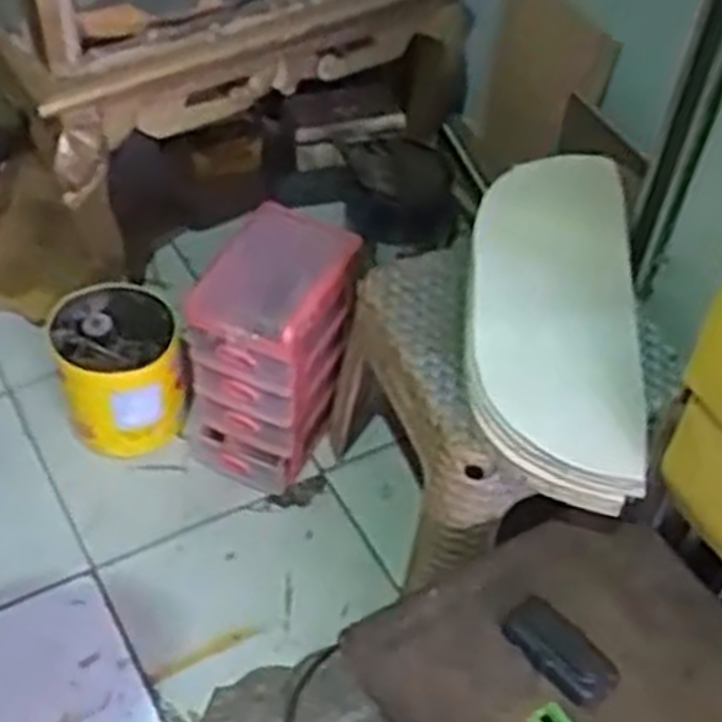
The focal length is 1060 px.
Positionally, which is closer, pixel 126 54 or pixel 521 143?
pixel 126 54

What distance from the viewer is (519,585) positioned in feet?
3.204

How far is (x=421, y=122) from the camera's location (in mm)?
1583

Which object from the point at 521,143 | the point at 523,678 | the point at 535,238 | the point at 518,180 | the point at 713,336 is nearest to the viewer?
the point at 713,336

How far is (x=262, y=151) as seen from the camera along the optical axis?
5.429 feet

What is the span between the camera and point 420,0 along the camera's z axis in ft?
4.578

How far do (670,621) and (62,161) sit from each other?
80.9 cm

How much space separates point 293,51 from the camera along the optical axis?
133.0 centimetres

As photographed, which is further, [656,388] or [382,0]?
[382,0]

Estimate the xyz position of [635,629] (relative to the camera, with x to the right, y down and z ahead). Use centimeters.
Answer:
(25.0, 24.4, 94.4)

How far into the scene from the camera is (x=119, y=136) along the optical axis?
1237mm

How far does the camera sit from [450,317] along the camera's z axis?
3.596 ft

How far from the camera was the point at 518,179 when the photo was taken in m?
1.185

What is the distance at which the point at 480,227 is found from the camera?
1.106 m

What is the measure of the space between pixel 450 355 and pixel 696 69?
0.450m

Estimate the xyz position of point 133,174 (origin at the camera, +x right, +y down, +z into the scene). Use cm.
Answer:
(-33.9, -27.5, 162.9)

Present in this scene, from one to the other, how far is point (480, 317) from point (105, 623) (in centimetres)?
52.5

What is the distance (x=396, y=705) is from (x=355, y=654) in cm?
5.8

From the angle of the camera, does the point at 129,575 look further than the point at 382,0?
No

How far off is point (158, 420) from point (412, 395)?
1.148 feet

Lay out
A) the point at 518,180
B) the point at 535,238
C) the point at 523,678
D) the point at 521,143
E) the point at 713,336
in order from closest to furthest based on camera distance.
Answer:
the point at 713,336 → the point at 523,678 → the point at 535,238 → the point at 518,180 → the point at 521,143

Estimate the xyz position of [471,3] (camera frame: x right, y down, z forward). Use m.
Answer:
(0.143, -0.457, 1.413)

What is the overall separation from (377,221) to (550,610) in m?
0.650
